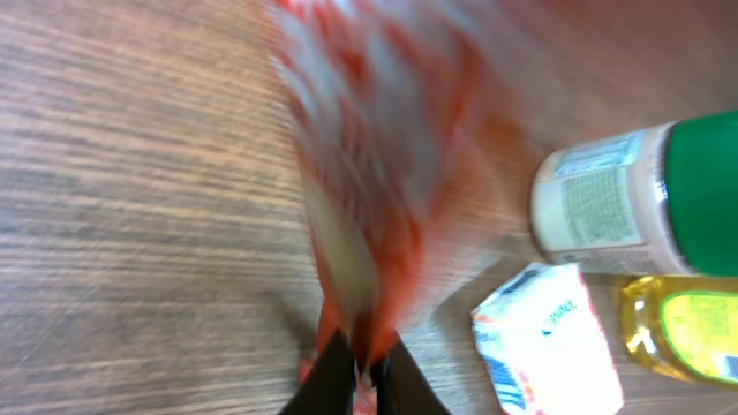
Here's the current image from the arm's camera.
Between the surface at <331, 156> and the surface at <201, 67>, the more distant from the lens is the surface at <331, 156>.
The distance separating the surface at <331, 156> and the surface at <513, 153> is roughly 10.5 centimeters.
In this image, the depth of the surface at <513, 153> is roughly 19.4 centimeters.
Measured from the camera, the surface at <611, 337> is 22.6 centimeters away.
